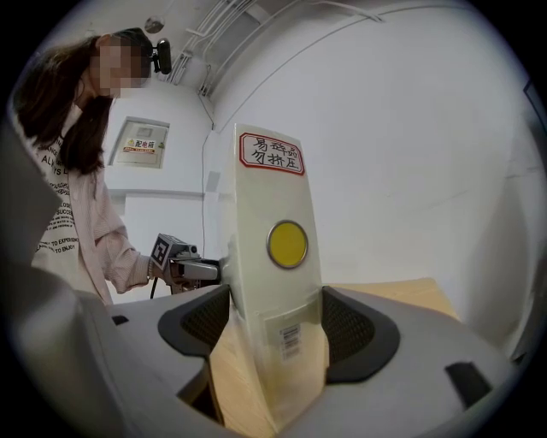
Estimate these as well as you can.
Tell me the distance between the spot at pixel 251,299 and the spot at pixel 208,217. In inches, please. Reply in plain English.
Answer:
Estimated: 42.6 in.
Which object, the spot at pixel 193,275 or the spot at pixel 363,240, has more distance to the camera? Reply in plain English.
Answer:
That's the spot at pixel 363,240.
What's the front-to-back distance from the spot at pixel 254,287 to the spot at pixel 208,217, relative to the camera in inches? Reply in plain English.
Answer:
It's 36.8 in farther away.
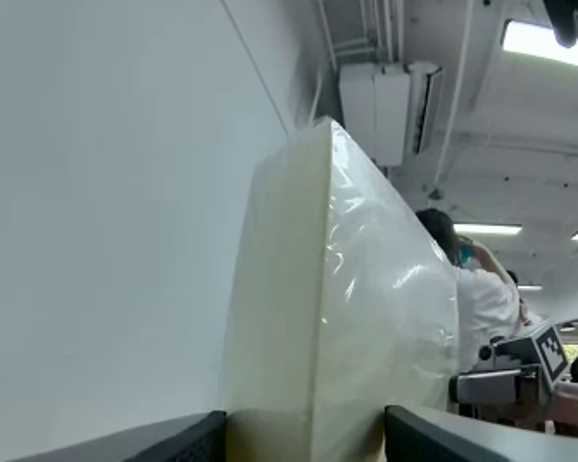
Tell me the distance between the spot at pixel 282,126 and the box @ 316,293. In inches, please. Reply in plain English.
Answer:
Estimated: 51.3 in.
Which object, the spot at pixel 92,309 or the box @ 316,293, has more distance to the camera? Reply in plain English.
Answer:
That's the spot at pixel 92,309.
